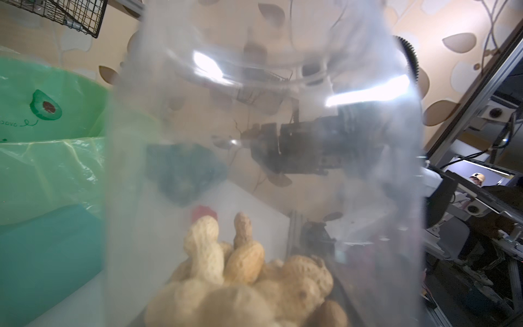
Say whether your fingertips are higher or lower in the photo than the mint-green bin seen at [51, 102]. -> The fingertips are lower in the photo.
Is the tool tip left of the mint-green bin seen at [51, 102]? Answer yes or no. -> No.
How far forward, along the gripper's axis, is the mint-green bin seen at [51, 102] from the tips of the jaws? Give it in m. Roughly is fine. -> About 0.24 metres, forward only.
